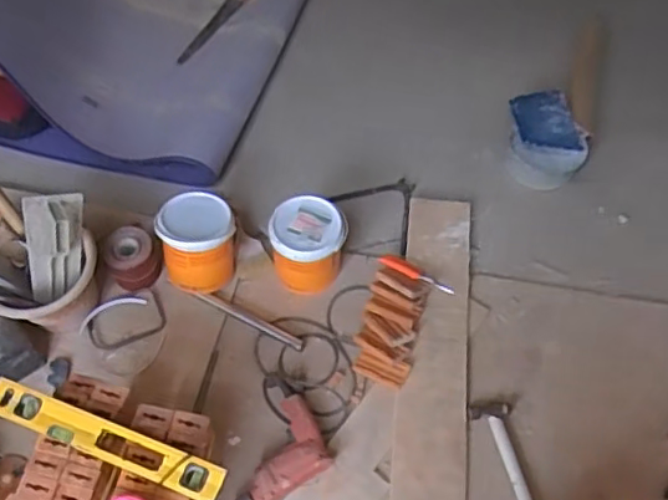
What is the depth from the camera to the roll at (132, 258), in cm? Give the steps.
Edge pixels: (132, 225), (132, 291)
Physical size parallel to the image plane ≈ 14.7 cm
Apparent size = 291 - 225 = 66 px
Focal length ≈ 700 px
Depth = focal length * physical size / apparent size = 700 * 14.7 / 66 = 155.9 cm
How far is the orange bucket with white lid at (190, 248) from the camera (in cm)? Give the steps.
Edge pixels: (195, 191), (195, 292)
Physical size parallel to the image plane ≈ 22.1 cm
Apparent size = 292 - 191 = 101 px
Depth = focal length * physical size / apparent size = 700 * 22.1 / 101 = 153.2 cm
